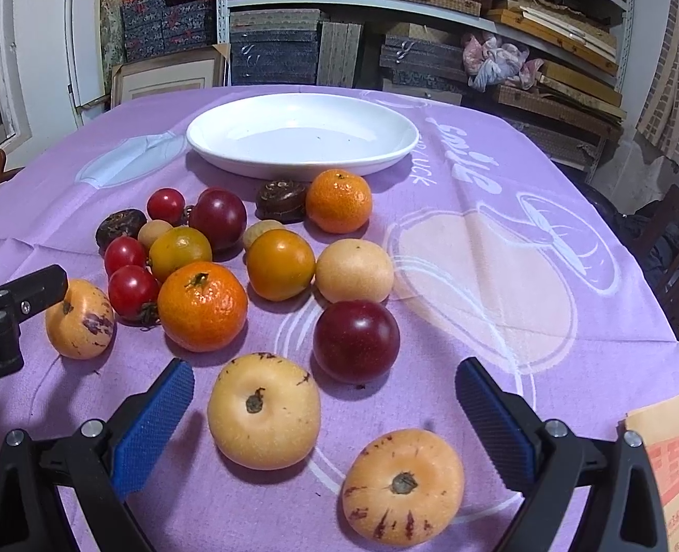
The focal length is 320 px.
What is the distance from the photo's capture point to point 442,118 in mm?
509

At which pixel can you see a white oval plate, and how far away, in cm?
(303,133), 36.0 cm

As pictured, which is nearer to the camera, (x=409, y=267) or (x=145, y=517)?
(x=145, y=517)

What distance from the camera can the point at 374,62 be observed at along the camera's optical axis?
1.237 m

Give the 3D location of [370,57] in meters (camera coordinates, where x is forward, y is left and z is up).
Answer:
(1.226, -0.159, 1.019)

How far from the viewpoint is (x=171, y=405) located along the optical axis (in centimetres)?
8.6

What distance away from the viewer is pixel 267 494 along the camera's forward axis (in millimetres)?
106

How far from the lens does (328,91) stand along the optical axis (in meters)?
0.590

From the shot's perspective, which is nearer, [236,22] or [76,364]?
[76,364]

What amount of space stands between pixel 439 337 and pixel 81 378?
0.660ft

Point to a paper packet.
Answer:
(676, 475)

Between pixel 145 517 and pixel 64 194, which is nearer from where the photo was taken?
pixel 145 517

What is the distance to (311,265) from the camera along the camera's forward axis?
17.1 cm

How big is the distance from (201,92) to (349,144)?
0.476m

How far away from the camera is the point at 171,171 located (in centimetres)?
28.6

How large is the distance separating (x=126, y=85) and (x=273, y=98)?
1.310 m

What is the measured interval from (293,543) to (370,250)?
0.150 m

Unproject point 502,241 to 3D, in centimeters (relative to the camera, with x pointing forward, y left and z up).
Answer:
(24.4, -13.9, 2.9)

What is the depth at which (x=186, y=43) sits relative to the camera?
3.514 ft
